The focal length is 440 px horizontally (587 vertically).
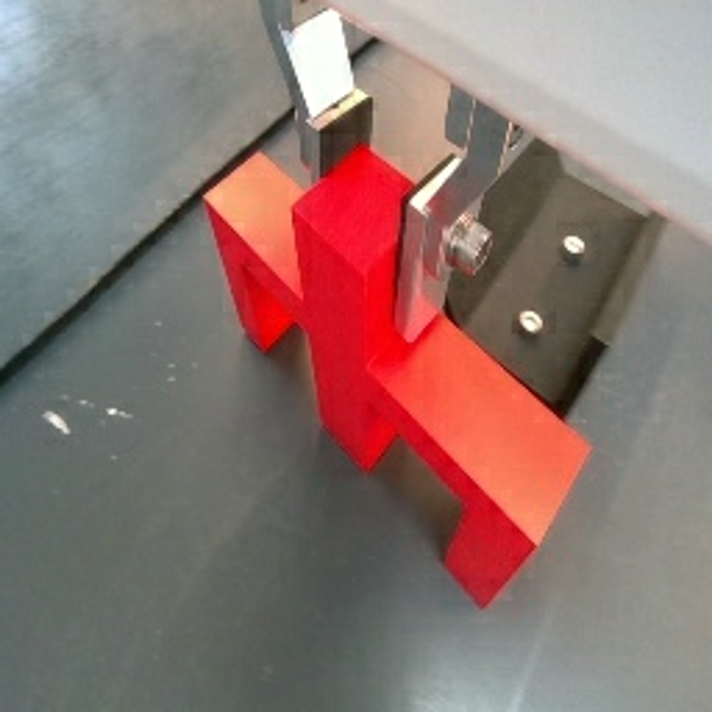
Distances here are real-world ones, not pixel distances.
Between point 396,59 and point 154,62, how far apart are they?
18.2cm

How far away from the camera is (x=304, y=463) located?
0.201m

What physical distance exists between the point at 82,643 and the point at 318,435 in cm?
11.5

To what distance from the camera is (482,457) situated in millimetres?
136

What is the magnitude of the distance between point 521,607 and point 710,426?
11.4 cm

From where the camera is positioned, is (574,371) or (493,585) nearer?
(493,585)

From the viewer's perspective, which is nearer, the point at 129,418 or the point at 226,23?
the point at 129,418

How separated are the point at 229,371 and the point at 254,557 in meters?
0.075

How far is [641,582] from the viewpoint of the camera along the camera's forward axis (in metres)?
0.172

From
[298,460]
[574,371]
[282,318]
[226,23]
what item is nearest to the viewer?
[574,371]

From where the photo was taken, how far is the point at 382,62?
1.125 feet

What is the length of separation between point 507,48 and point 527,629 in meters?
0.160

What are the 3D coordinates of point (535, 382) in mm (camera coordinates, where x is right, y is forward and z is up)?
(89, 206, -8)

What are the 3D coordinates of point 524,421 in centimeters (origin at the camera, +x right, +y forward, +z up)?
(5.7, 14.0, -1.5)

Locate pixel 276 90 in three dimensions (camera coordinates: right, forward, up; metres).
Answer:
(-0.050, 0.306, 0.142)

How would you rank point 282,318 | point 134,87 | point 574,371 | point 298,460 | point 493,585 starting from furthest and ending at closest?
point 134,87 > point 282,318 > point 298,460 > point 574,371 > point 493,585

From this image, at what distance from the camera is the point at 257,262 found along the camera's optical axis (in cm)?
18.1

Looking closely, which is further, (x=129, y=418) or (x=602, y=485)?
(x=129, y=418)

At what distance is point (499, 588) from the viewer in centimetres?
15.9

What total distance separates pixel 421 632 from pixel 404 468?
5.2 centimetres

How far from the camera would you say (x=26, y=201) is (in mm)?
232

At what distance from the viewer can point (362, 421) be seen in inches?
7.02

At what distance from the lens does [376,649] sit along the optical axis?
0.167 meters
